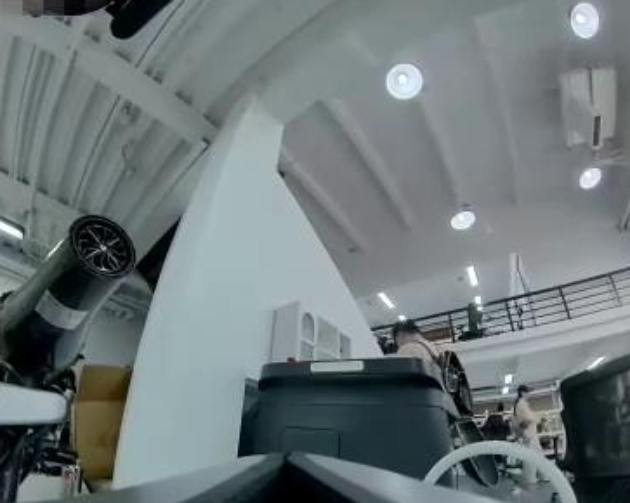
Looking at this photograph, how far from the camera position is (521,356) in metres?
4.894

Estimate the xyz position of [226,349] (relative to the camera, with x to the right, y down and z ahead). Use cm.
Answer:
(-23.1, 24.9, 62.3)

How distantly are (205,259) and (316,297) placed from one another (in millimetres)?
2296

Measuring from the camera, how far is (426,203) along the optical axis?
21.934 ft

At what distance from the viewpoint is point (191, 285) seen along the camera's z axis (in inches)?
24.16

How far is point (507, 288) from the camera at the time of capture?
730.4 cm

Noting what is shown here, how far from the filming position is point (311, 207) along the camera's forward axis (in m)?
6.810

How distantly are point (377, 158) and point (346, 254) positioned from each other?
3098 mm

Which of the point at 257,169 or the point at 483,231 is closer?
the point at 257,169

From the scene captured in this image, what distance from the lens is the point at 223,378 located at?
57.5 cm

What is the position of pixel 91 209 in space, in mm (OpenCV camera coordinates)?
(-2180, -553, 2151)

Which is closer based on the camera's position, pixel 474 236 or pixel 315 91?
pixel 315 91

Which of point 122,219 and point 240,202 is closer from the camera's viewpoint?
point 240,202

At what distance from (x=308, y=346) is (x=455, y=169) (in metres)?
5.576

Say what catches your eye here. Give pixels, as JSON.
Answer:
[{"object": "dryer", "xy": [70, 288]}]

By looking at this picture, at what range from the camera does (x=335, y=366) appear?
56.2cm

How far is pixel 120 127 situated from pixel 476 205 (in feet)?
23.573

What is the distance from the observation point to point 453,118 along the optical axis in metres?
4.809
